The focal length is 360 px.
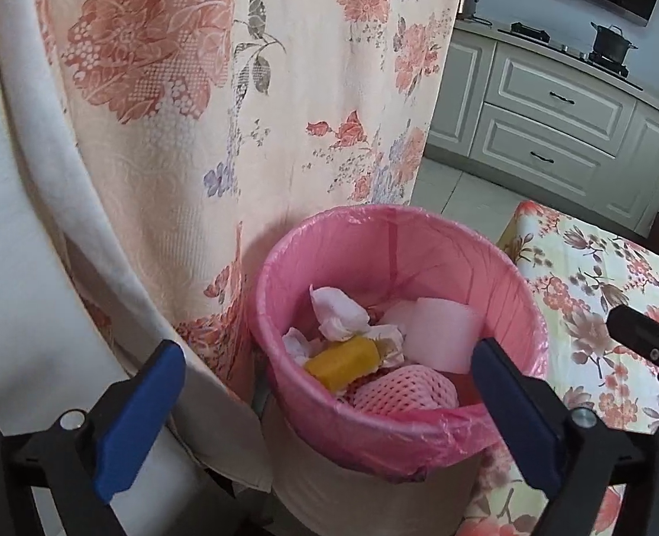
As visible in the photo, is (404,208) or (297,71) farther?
(404,208)

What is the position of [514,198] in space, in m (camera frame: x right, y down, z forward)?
(0.967, -0.352, 1.711)

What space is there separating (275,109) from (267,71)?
37 mm

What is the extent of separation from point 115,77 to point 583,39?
2298 millimetres

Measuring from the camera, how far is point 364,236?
379 mm

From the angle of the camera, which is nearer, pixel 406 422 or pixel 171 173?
pixel 171 173

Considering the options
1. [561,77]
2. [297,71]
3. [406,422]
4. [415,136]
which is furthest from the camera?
[561,77]

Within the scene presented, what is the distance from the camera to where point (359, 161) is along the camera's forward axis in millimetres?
424

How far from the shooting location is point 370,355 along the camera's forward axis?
1.156ft

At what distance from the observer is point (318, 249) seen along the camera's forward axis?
362 mm

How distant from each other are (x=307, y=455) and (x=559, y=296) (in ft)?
1.168

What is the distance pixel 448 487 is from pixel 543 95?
1701mm

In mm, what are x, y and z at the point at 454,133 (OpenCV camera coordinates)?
(651, -687, 1723)

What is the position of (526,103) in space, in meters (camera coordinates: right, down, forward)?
(0.942, -0.765, 1.423)

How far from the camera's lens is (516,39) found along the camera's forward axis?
1.258 m

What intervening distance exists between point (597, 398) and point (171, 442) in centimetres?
42.0

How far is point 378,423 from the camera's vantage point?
0.666ft

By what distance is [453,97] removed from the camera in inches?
63.10

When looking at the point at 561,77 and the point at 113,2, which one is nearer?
the point at 113,2

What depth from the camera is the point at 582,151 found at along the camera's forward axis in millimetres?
1396

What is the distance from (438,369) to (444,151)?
1.720 meters

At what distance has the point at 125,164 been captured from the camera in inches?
6.29

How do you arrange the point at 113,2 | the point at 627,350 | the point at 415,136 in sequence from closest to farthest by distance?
1. the point at 113,2
2. the point at 627,350
3. the point at 415,136
